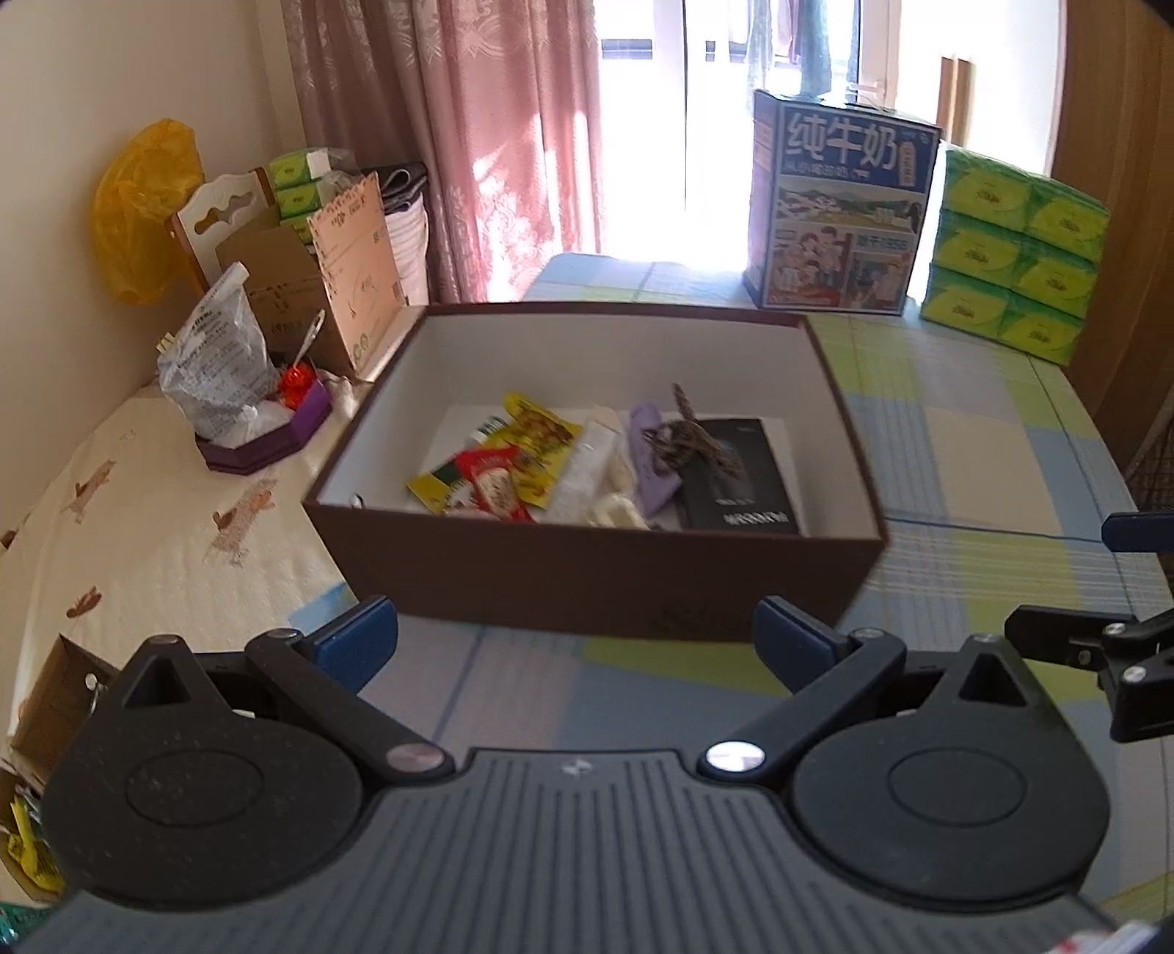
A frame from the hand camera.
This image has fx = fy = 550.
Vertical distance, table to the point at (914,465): 0.0 cm
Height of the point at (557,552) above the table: 9.3 cm
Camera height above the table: 33.1 cm
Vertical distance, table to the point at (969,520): 0.0 cm
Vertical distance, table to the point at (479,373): 3.9 cm
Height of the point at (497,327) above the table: 8.9 cm
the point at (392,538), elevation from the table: 9.3 cm
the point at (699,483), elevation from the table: 4.2 cm
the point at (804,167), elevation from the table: 19.4 cm
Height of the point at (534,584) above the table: 6.0 cm
